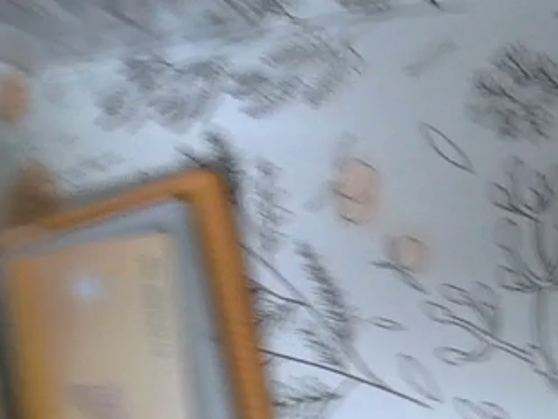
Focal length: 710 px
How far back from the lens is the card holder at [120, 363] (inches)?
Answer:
About 7.5 inches.
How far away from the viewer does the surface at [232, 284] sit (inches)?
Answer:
It's roughly 6.9 inches from the lens.
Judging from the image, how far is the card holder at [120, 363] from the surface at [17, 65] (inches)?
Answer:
My estimate is 4.1 inches.
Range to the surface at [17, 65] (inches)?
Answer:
Roughly 9.1 inches from the viewpoint.
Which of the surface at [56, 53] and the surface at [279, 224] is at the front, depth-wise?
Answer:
The surface at [279, 224], it seems.
